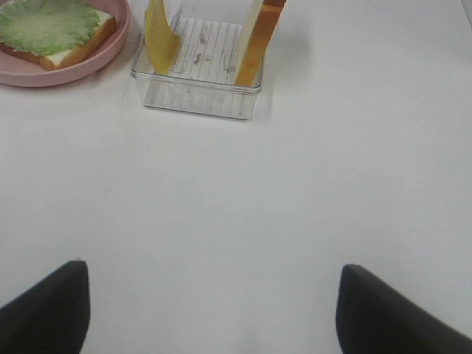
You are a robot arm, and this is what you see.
Q1. If someone meant to list the cheese at x=162, y=41 and the bread at x=64, y=58 from left to right but mistakenly went right to left, which would they name first, the cheese at x=162, y=41 or the bread at x=64, y=58?
A1. The cheese

Q2. If the cheese at x=162, y=41 rolls and bumps the bread at x=64, y=58, does the bread at x=64, y=58 get pushed left or right as the camera sees it?
A2. Left

